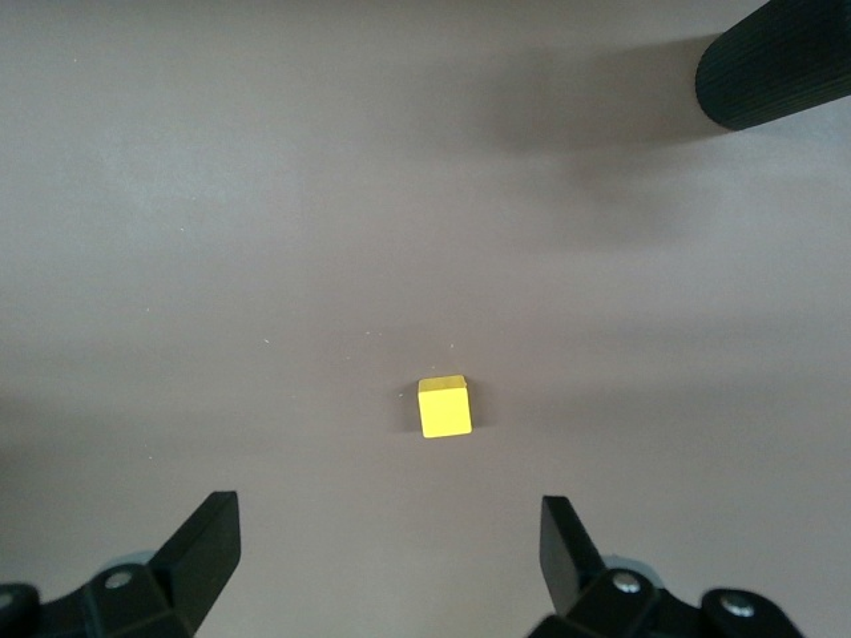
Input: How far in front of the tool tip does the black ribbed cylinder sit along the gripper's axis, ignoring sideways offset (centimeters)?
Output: 24.4 centimeters.
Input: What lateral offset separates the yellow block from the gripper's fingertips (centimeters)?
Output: Right: 3.0 centimeters.
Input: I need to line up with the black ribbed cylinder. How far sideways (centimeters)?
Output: Right: 27.8 centimeters.
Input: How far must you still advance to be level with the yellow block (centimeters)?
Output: 34.7 centimeters.
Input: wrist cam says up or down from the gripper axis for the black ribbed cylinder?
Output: Up.
